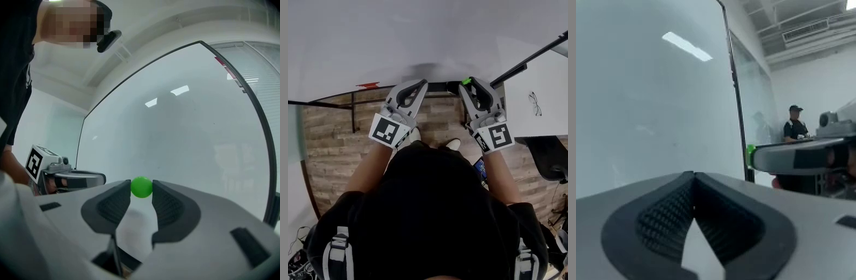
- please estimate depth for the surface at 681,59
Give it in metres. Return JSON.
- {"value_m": 0.264}
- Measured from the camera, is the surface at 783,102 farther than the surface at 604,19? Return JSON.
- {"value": true}
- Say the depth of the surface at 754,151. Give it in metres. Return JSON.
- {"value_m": 0.189}
